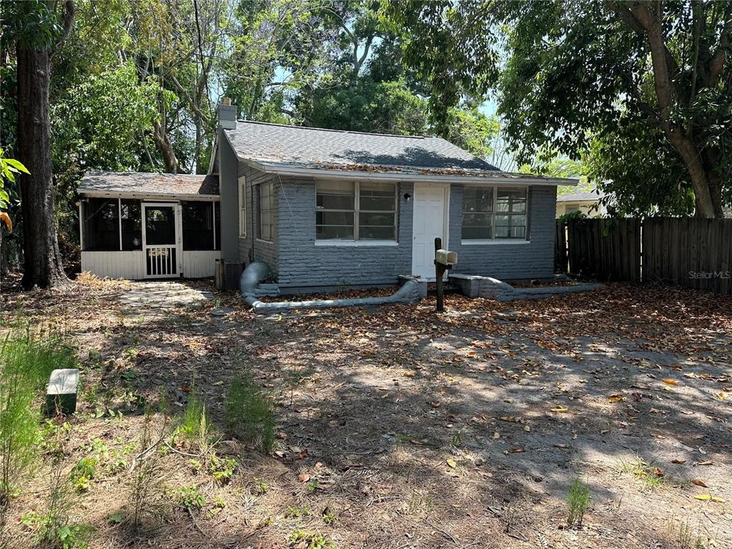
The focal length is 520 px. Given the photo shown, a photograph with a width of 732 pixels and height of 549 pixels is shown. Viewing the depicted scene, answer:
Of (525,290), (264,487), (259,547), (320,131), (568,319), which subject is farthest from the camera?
(320,131)

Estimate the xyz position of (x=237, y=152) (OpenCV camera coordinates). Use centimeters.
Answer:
(-305, -290, 1224)

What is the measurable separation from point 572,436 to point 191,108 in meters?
24.0

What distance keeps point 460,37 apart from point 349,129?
1504cm

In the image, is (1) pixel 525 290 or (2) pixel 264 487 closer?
(2) pixel 264 487

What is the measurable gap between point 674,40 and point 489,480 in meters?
13.8

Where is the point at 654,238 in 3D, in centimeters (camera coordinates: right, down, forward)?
(733, -92, 1309)

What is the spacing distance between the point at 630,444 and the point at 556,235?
1281 centimetres

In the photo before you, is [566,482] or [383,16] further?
[383,16]

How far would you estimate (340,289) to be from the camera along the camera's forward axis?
463 inches

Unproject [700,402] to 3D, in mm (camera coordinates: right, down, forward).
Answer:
(3339, 1282, 5148)

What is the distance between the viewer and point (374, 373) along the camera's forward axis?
5.96m

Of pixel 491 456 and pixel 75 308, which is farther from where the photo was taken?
pixel 75 308

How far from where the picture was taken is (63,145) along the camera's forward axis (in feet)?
53.7

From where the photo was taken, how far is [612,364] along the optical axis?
257 inches

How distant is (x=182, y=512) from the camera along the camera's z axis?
292cm

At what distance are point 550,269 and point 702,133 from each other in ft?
15.4

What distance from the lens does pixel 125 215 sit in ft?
52.0

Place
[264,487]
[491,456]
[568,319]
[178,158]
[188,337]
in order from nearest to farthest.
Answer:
[264,487] < [491,456] < [188,337] < [568,319] < [178,158]

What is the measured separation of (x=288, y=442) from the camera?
3988 millimetres

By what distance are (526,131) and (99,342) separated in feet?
39.2

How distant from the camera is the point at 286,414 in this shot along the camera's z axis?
4.59 meters

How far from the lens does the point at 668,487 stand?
11.3 ft
